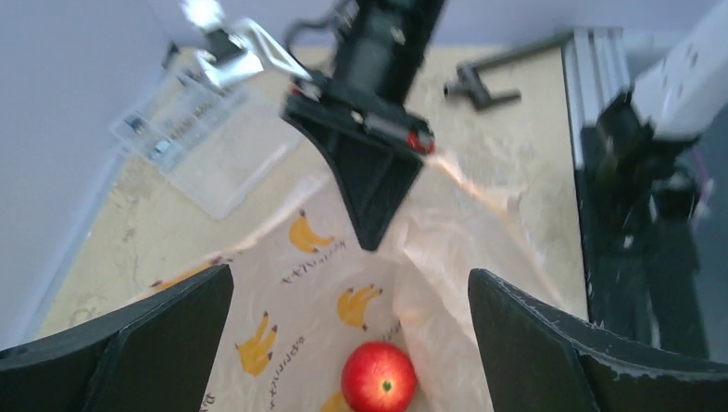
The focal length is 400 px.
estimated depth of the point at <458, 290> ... 10.6 in
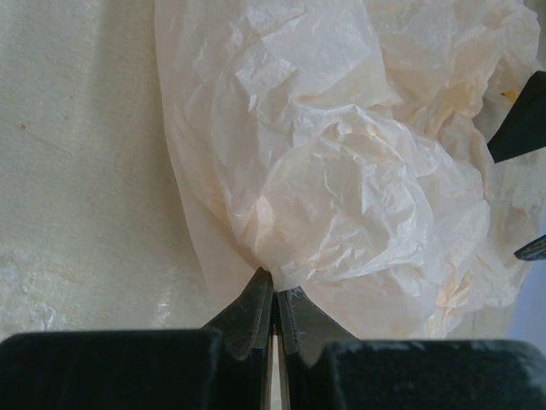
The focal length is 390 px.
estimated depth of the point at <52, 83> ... 7.7 in
